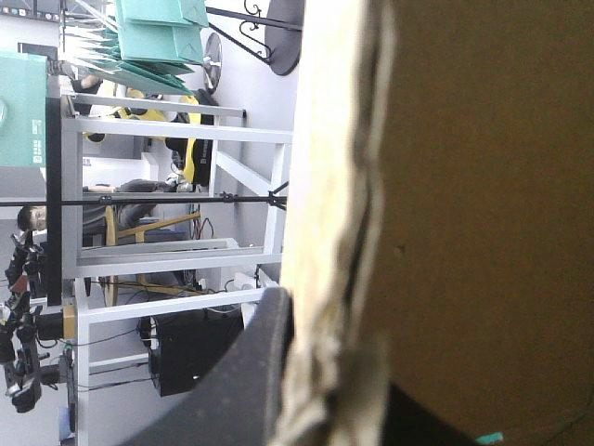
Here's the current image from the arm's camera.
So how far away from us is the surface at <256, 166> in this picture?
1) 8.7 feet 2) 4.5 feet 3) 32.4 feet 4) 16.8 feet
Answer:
1
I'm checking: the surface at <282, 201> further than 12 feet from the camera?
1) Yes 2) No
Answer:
2
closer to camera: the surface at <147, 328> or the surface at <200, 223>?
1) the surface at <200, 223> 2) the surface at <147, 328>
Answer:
2
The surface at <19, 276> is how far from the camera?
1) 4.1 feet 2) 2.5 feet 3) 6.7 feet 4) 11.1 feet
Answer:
3
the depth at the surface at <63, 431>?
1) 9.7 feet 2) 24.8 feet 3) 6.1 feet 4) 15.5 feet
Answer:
3
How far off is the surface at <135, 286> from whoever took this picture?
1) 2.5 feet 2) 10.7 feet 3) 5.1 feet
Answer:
2
